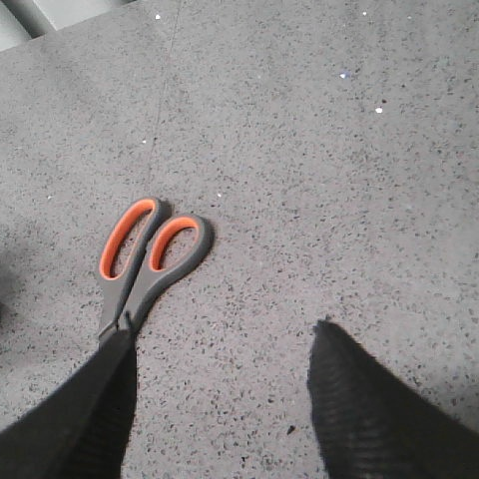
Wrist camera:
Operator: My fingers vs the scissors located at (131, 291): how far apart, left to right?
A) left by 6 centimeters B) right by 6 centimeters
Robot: A
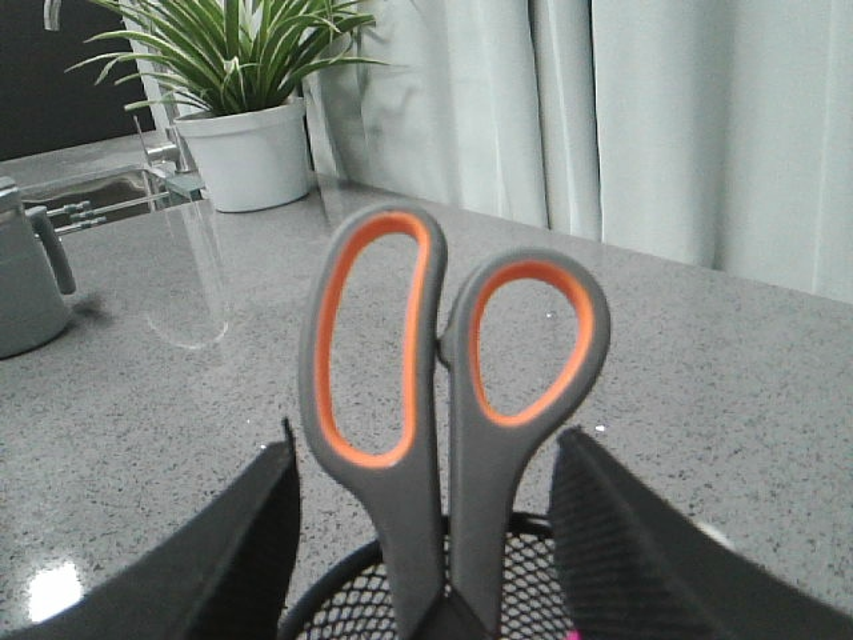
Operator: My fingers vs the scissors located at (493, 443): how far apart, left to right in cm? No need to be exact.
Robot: right by 1 centimeter
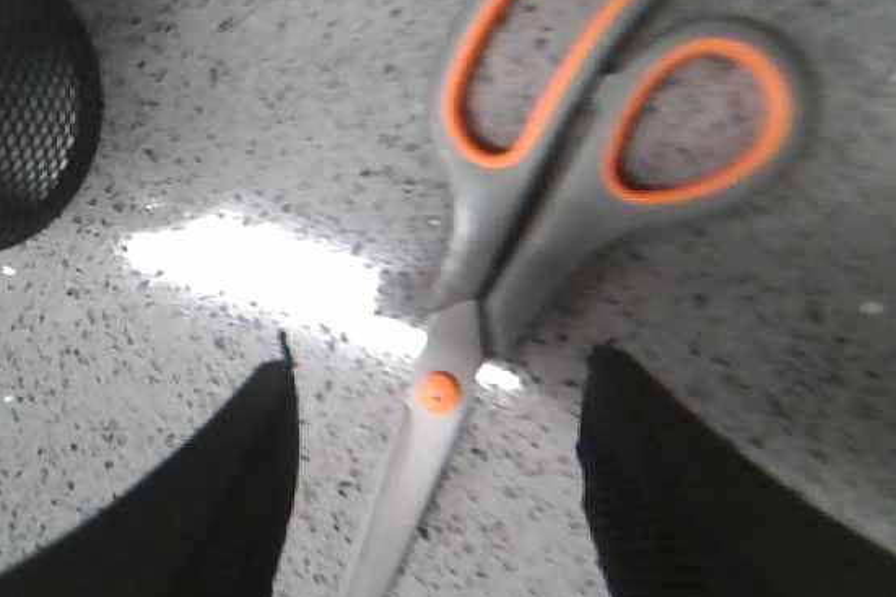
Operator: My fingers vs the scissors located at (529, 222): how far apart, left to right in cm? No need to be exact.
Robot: right by 2 centimeters
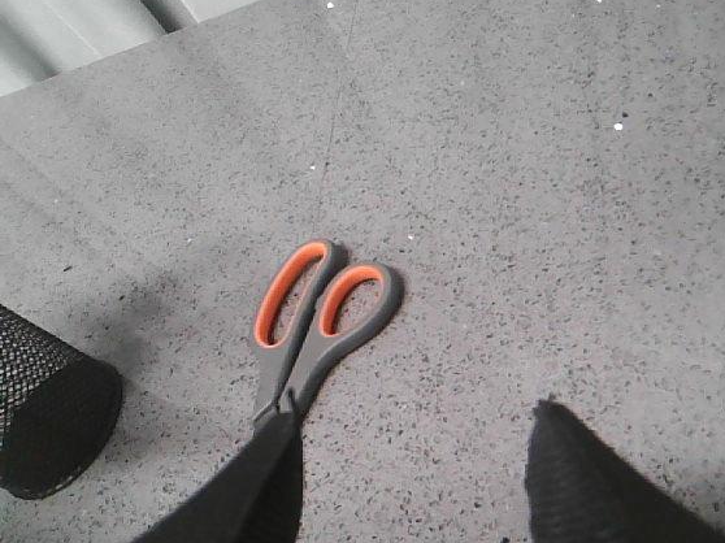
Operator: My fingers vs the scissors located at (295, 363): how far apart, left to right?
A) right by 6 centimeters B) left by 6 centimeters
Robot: B
